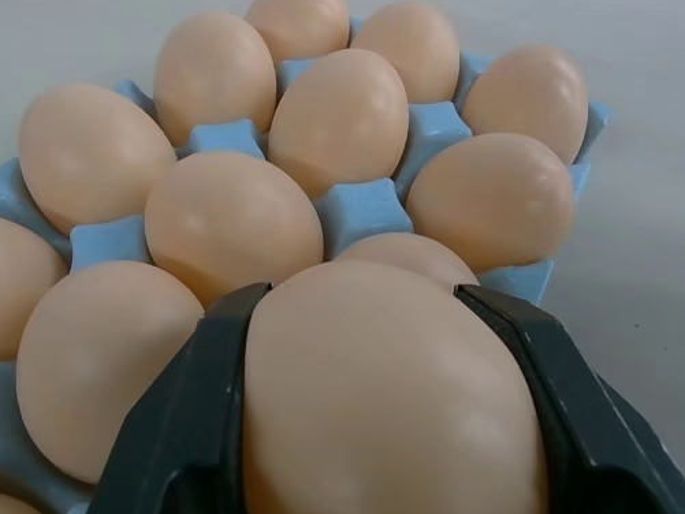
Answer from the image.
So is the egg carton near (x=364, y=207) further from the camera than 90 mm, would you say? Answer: yes
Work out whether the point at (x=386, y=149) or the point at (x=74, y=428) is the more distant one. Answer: My answer is the point at (x=386, y=149).
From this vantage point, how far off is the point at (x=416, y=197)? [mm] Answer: The camera is 149 mm from the point at (x=416, y=197).
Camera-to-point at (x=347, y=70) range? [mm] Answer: Somewhere near 155 mm.
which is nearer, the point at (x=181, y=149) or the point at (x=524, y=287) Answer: The point at (x=524, y=287), by the look of it.
